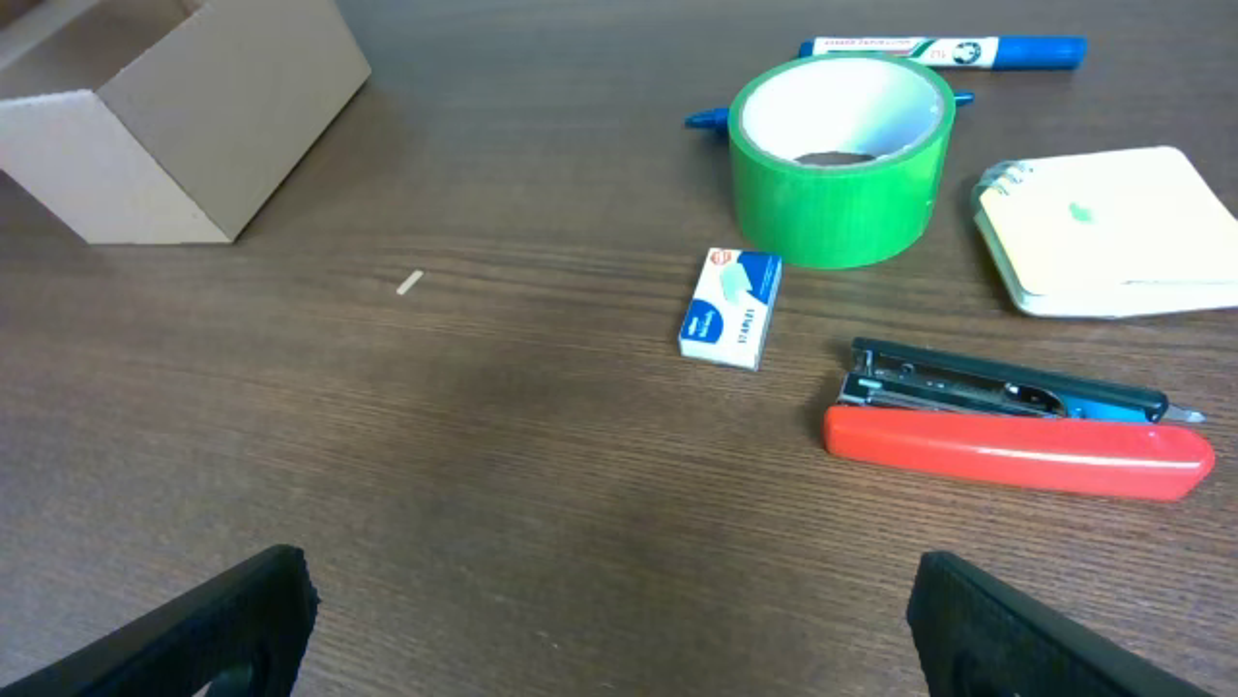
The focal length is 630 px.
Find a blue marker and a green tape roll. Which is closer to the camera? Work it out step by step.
Blue marker: pixel (991, 51), depth ~ 32.5 cm
Green tape roll: pixel (836, 215), depth ~ 25.2 cm
Comparison: 25.2 < 32.5
Answer: green tape roll
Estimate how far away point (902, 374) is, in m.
0.220
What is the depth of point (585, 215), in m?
0.332
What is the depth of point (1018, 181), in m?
0.261
